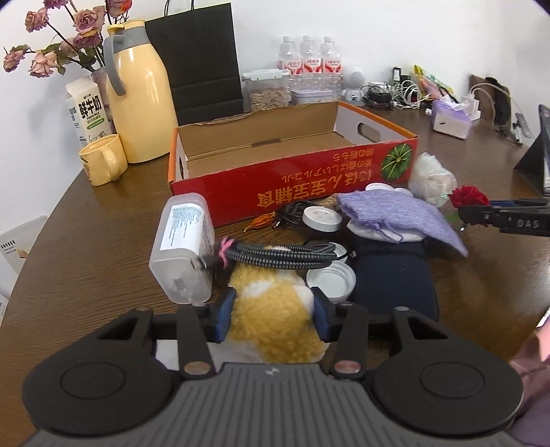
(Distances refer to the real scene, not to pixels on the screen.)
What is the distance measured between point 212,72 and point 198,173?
1.039ft

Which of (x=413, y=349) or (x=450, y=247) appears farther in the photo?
(x=450, y=247)

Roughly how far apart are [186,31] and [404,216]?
0.618 m

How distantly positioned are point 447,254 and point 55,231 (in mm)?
582

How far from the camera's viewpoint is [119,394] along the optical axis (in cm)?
4.3

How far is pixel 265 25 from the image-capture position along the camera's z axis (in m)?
0.567

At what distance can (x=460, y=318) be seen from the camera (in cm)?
17.8

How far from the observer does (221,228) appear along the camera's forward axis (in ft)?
0.966

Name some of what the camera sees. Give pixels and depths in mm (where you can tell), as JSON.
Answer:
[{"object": "red box", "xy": [292, 179], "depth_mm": 284}, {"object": "plush toy", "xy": [275, 323]}]

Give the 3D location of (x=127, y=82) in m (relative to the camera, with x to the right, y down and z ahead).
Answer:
(-0.279, -0.281, 0.375)

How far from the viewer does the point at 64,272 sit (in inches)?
10.06

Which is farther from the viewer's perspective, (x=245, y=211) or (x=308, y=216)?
(x=245, y=211)

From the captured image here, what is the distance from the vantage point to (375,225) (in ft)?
0.642

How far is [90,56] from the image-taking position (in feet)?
1.291

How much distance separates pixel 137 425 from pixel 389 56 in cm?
103.0

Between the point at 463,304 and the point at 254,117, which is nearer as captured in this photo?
the point at 463,304

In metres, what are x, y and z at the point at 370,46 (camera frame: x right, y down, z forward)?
(0.330, -0.621, 0.661)

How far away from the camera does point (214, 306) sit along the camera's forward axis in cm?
11.1
